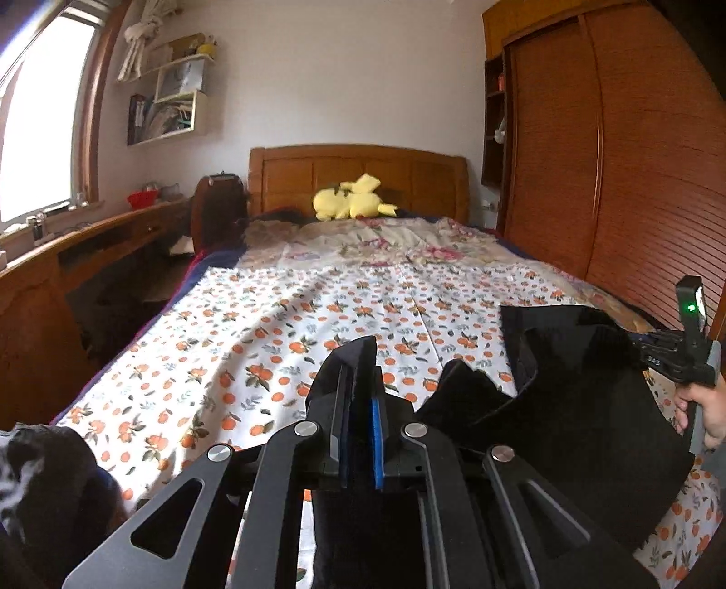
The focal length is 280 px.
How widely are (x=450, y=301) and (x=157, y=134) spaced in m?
2.003

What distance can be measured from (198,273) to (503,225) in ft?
5.482

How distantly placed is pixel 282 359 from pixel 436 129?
1.899 m

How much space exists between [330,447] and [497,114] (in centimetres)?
229.4

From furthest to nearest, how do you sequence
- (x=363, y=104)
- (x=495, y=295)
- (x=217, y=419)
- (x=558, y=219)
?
(x=363, y=104) > (x=558, y=219) > (x=495, y=295) > (x=217, y=419)

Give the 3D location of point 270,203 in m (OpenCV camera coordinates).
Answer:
(-0.574, -0.643, 1.618)

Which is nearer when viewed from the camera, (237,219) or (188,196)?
(237,219)

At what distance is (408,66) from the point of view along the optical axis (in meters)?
1.416

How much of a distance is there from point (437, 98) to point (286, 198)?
1297 millimetres

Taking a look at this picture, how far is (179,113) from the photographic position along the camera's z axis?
1197 mm

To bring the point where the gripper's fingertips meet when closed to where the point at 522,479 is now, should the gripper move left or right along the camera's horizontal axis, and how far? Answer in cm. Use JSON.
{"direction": "right", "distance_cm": 4.1}

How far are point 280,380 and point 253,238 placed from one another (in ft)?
3.414

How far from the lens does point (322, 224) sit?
1.469 metres

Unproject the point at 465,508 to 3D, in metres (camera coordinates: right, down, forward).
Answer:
(0.023, 0.045, 0.047)

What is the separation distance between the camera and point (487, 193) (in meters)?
1.883

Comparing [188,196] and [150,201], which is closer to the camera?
[150,201]

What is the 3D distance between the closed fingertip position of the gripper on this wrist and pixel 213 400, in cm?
32.9

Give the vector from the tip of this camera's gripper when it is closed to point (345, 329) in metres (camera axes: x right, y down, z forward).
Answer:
(-0.034, 0.017, 0.468)

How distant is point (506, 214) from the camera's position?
1515 millimetres

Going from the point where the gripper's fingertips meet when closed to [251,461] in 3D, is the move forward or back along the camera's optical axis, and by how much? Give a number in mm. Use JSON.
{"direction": "back", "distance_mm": 62}

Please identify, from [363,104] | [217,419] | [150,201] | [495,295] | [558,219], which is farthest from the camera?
[363,104]

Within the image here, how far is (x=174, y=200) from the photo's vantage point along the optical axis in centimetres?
151.8

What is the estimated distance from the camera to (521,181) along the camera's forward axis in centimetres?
132.3

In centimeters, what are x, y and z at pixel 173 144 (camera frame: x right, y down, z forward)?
(-135.4, -115.7, 141.9)

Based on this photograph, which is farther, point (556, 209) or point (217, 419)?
point (556, 209)

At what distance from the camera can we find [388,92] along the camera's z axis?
1502 millimetres

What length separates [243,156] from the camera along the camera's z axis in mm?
1574
